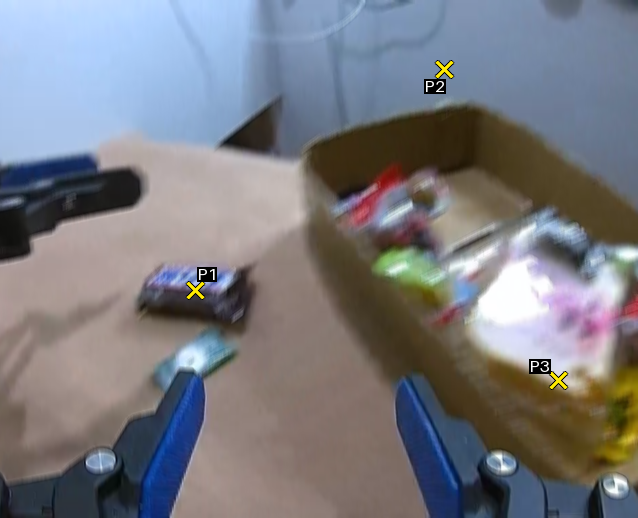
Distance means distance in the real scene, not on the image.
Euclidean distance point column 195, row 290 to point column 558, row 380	0.20 m.
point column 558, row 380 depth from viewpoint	0.16 m.
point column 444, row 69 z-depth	0.61 m.
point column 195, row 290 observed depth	0.24 m.
